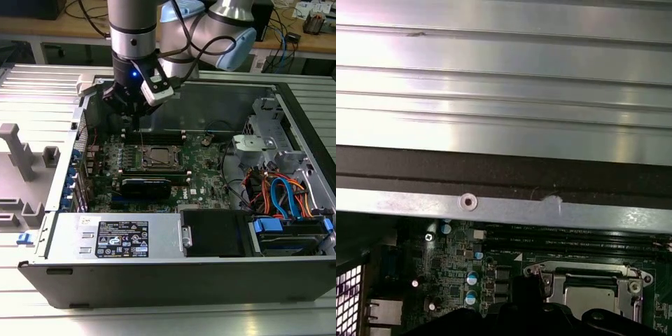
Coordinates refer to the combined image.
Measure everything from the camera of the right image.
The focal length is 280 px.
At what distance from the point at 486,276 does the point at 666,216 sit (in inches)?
6.77

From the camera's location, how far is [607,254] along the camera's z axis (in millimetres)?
219

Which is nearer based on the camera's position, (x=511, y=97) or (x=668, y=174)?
(x=668, y=174)

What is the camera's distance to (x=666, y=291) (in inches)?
8.58

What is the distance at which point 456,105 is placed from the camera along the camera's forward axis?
264 mm

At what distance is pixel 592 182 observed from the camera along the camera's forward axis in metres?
0.075

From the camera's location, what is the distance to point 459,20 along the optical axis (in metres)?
0.261

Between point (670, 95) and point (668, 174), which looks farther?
point (670, 95)

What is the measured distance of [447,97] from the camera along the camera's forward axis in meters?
0.263

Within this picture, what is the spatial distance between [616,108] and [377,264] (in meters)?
0.242

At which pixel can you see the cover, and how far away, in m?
(580, 269), 0.218 m

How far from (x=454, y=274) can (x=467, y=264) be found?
13 mm

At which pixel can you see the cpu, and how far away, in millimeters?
[588,300], 210 millimeters

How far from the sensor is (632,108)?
0.258 meters

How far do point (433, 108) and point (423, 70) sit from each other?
0.120 feet

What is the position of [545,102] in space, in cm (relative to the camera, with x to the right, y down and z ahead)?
(3.9, -6.1, 26.0)

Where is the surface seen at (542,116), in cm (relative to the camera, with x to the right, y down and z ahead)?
(3.6, -4.8, 26.2)

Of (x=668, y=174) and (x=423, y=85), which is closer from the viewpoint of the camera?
(x=668, y=174)

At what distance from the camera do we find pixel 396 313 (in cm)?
19.0
